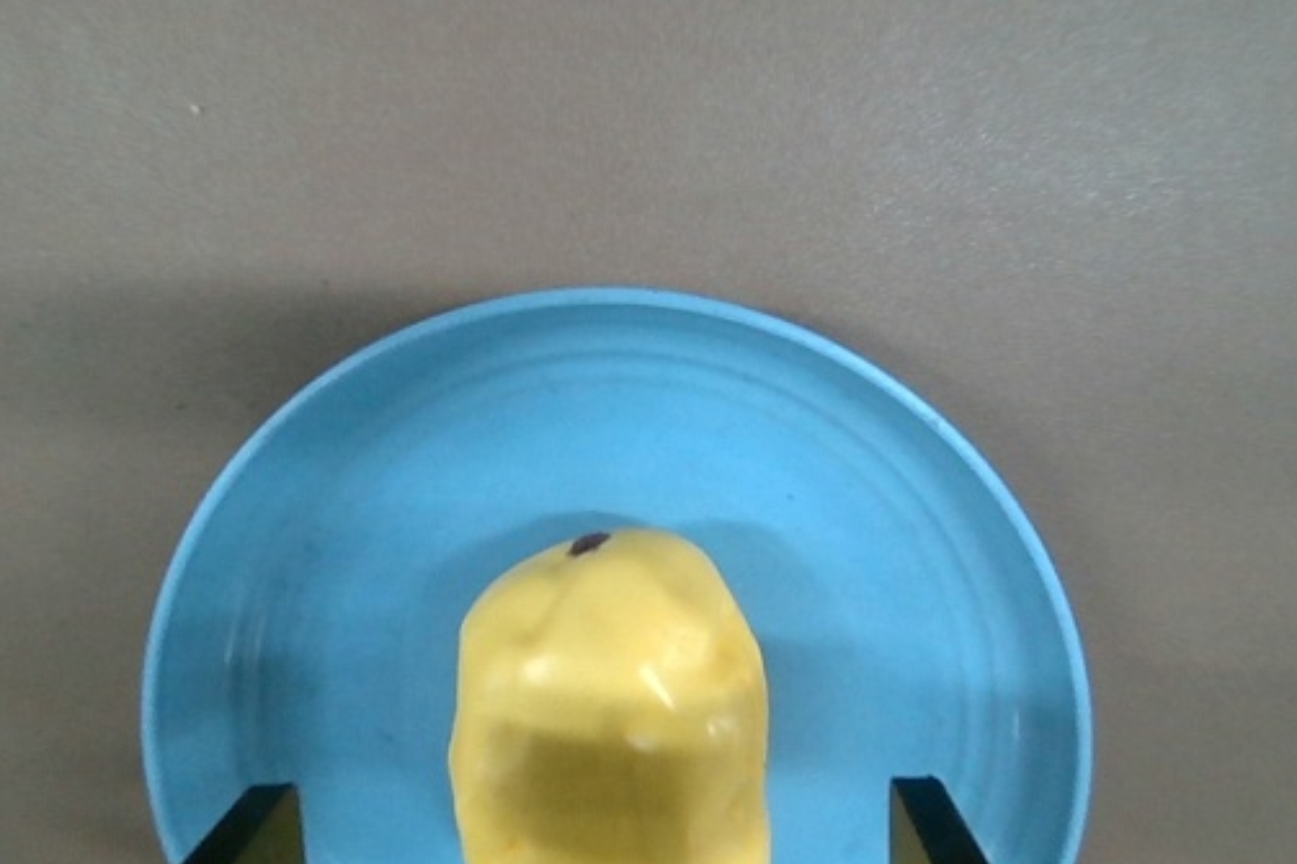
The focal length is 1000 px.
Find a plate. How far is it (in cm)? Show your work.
Location: (506, 426)
Edge pixels: (148, 673), (1084, 673)
Apparent size = 1084 - 148 = 936 px
True size ≈ 19.0 cm
Distance = focal length · true size / apparent size = 1000 · 19.0 / 936 = 20.3 cm
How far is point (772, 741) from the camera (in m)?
0.217
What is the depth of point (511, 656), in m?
0.170
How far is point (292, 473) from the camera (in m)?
0.202
